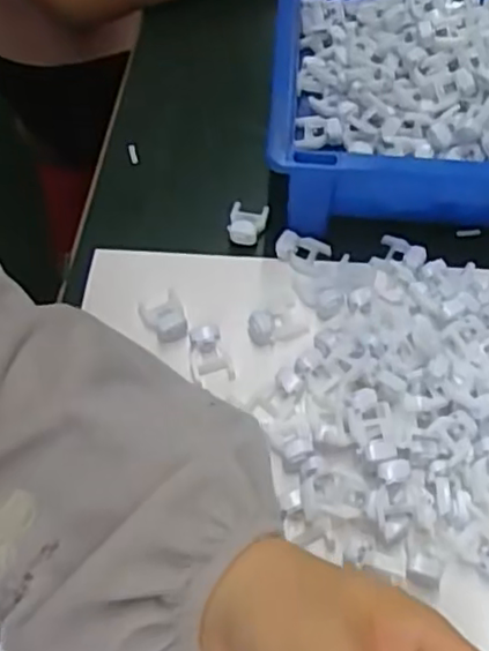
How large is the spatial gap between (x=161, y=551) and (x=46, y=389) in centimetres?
8.7

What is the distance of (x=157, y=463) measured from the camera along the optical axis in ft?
0.959

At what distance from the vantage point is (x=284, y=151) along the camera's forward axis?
1.189ft

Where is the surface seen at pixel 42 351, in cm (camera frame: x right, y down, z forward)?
(-8.7, 1.0, 32.6)

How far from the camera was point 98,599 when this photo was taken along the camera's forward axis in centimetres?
26.7

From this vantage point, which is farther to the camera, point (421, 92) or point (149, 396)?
point (421, 92)

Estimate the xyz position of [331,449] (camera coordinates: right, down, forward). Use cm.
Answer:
(4.3, 6.0, 35.1)

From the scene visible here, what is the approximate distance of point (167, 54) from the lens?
0.532m

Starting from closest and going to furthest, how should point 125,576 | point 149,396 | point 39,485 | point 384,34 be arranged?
1. point 125,576
2. point 39,485
3. point 149,396
4. point 384,34

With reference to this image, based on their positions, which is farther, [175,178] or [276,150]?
[175,178]

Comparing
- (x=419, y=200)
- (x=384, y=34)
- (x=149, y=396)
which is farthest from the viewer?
(x=384, y=34)

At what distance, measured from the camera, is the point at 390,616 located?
0.813 feet

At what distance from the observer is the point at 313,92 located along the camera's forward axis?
44.7 cm

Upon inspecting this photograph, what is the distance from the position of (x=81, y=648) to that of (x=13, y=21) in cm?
59.3

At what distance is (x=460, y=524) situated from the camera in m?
0.332

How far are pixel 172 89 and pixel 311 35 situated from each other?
11.9 cm

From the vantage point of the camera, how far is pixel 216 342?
0.384m

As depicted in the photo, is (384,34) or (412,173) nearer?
(412,173)

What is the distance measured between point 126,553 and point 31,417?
0.073m

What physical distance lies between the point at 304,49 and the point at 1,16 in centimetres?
36.0

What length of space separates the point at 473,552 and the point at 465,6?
0.330m

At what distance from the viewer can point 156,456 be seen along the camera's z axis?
29.5cm

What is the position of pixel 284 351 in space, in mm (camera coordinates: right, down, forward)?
(23, 13, 387)
